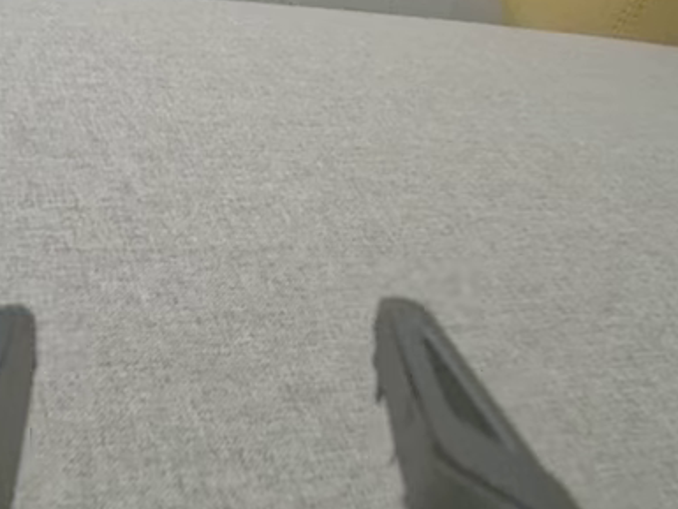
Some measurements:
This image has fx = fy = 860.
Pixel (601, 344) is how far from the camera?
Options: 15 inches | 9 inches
9 inches

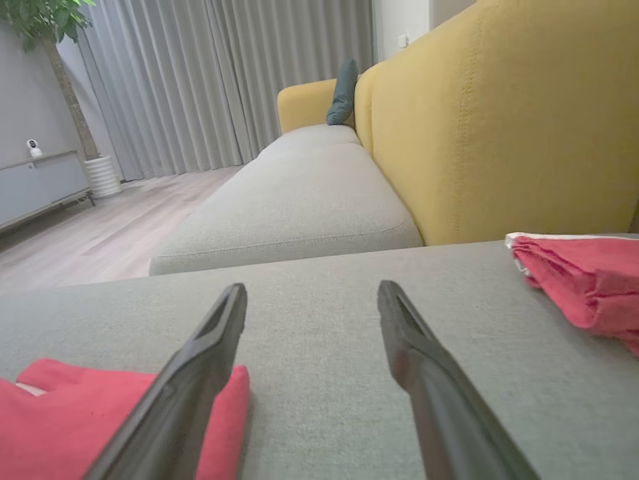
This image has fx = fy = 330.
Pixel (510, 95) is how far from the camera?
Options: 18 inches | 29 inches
18 inches

